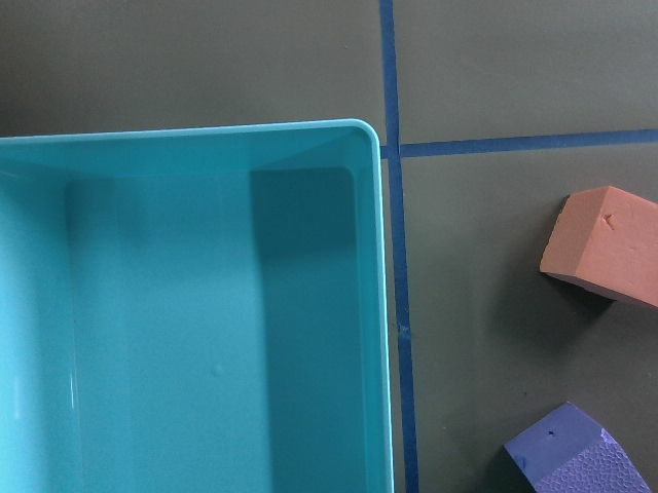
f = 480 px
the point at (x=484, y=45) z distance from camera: 14.0 inches
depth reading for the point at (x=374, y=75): 14.1 inches
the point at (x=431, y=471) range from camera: 14.4 inches
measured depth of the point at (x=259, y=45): 14.2 inches
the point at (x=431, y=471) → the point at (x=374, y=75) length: 12.0 inches
